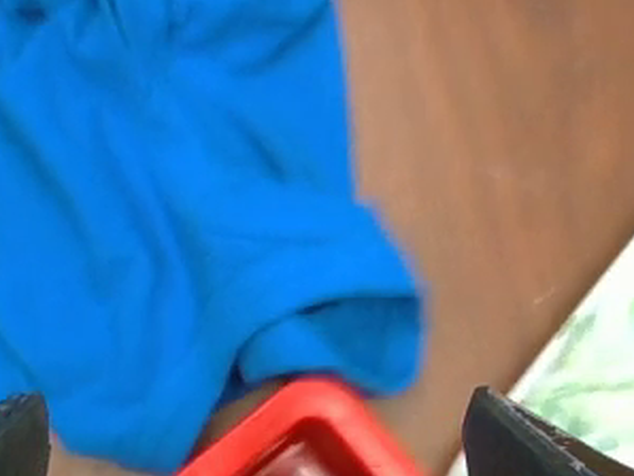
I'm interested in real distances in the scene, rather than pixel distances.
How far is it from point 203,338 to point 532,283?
15.7 centimetres

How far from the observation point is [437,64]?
16.38 inches

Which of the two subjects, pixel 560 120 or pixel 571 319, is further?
pixel 560 120

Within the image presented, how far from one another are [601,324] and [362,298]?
4.49 inches

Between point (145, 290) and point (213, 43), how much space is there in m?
0.12

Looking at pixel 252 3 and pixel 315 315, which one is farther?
pixel 252 3

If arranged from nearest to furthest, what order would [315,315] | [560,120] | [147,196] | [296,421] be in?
[296,421], [315,315], [147,196], [560,120]

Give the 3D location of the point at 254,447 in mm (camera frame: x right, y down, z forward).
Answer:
(-22, 73, 286)

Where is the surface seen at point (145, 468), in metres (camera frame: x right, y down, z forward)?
(-0.071, 0.095, 0.335)

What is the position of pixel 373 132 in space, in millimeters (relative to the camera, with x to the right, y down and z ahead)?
(26, -49, 404)

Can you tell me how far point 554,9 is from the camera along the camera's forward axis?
0.43 meters

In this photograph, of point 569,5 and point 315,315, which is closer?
point 315,315

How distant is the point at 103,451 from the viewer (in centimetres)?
33.1

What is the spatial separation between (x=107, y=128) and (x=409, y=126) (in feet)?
0.46

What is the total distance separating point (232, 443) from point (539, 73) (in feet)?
0.80

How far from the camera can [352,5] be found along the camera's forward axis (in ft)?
1.38

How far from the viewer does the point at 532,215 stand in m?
0.40

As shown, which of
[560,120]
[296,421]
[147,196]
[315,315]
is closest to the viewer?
[296,421]

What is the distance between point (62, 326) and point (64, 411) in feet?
0.12

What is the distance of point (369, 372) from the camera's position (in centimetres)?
35.3

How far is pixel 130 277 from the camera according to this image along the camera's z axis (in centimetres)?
34.6

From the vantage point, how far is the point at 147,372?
34.0 centimetres

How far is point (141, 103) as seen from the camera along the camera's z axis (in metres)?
0.36
